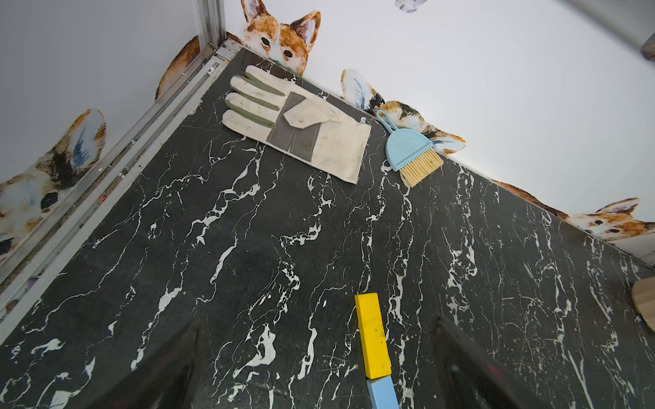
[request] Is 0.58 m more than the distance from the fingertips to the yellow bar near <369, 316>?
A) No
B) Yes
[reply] B) Yes
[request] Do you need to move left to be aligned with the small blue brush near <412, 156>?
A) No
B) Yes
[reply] A) No
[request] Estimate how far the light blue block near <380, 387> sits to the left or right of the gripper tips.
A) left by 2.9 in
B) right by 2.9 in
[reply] B) right by 2.9 in
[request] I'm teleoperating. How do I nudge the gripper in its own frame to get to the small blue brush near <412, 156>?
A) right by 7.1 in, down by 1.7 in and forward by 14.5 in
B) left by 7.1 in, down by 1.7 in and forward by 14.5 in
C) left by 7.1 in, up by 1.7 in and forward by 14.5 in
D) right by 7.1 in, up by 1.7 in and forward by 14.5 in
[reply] A) right by 7.1 in, down by 1.7 in and forward by 14.5 in
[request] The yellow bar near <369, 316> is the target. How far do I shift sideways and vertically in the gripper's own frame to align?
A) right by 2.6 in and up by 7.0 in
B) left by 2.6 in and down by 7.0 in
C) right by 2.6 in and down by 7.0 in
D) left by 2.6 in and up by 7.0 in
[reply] C) right by 2.6 in and down by 7.0 in
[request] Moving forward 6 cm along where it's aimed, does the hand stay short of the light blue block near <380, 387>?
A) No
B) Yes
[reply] B) Yes
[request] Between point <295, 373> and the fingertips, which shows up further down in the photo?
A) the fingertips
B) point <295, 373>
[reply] B) point <295, 373>
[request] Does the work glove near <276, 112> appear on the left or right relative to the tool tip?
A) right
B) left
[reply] B) left
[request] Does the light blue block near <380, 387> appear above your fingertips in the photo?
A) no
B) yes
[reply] A) no
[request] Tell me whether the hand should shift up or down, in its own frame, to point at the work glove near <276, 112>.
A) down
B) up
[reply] B) up
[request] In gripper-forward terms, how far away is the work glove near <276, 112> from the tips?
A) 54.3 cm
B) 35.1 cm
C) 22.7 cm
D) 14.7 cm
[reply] B) 35.1 cm
